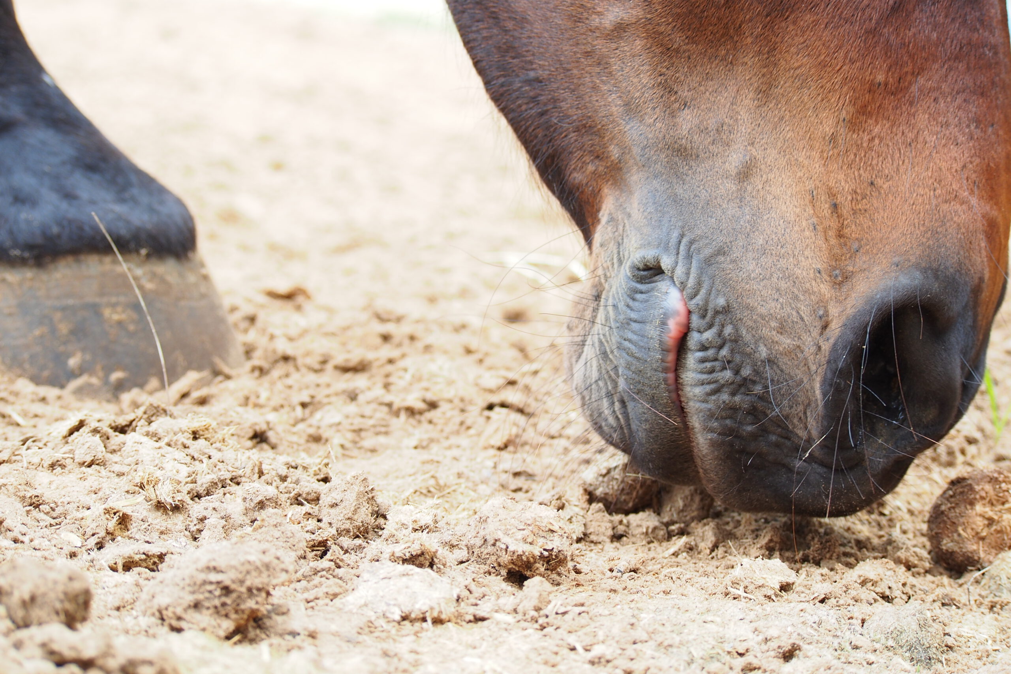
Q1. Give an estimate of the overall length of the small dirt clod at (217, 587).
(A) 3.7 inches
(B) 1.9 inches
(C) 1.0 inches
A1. B

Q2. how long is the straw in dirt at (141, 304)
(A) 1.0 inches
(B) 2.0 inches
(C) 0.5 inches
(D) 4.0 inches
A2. D

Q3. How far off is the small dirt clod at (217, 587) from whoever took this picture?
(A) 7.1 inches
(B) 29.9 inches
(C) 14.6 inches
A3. C

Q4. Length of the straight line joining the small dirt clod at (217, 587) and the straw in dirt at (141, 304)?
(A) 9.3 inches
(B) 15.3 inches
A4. A

